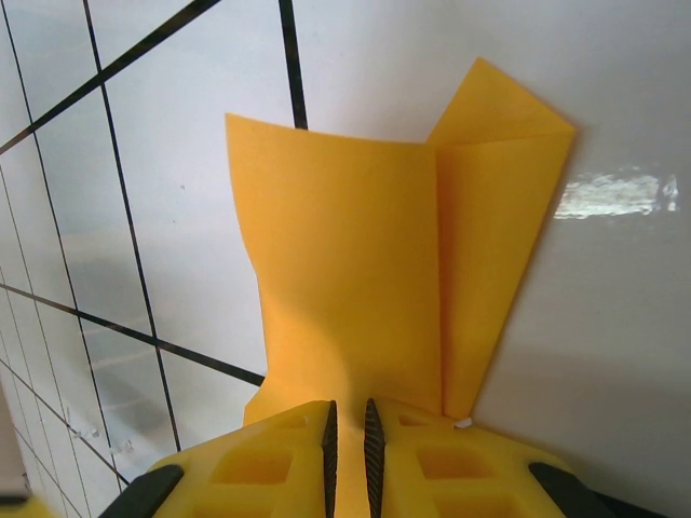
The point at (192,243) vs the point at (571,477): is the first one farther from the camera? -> yes
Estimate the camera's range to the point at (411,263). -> 7.6 centimeters
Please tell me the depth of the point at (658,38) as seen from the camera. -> 4.9 centimeters
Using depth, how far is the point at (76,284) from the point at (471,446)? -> 22.6 centimeters
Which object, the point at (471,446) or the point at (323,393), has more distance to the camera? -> the point at (323,393)
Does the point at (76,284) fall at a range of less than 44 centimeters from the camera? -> yes
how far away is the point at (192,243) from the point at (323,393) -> 6.4 centimeters
